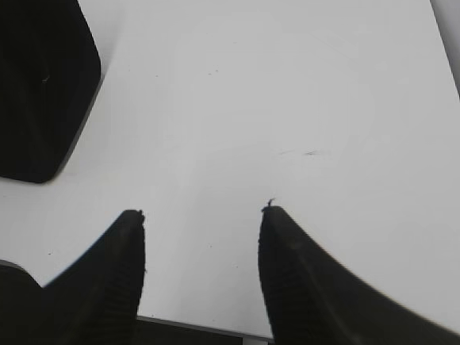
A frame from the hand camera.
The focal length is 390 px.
<question>Compared with the jaws, is the black bag at (x=16, y=78) on the left or the right?</question>
<answer>left</answer>
<question>What's the approach distance from the fingertips to the black bag at (x=16, y=78)?</question>
<answer>~235 mm</answer>
